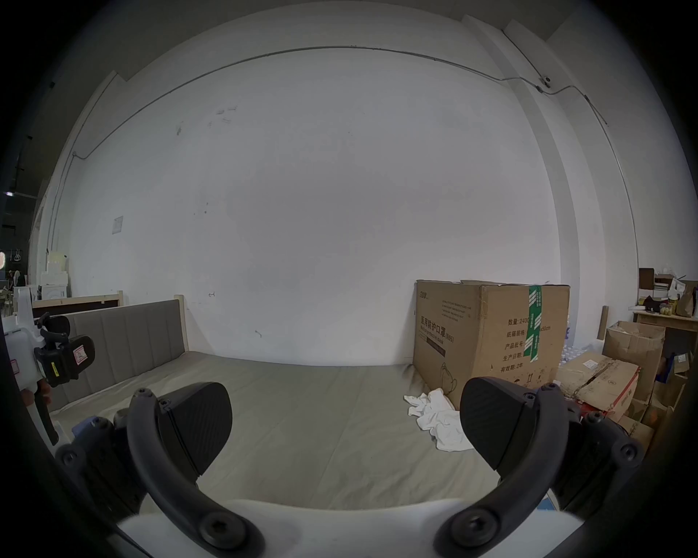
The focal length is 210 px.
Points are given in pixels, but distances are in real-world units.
The vector from the point at column 308, row 166 to the point at column 401, row 157 has a length of 57.9 cm.
Along the camera's viewing axis, the point at column 175, row 227 is 111.7 cm out.
In camera coordinates, the point at column 275, row 212 has a depth of 112.9 cm.
The photo places the point at column 460, row 154 at a depth of 112.0 cm.
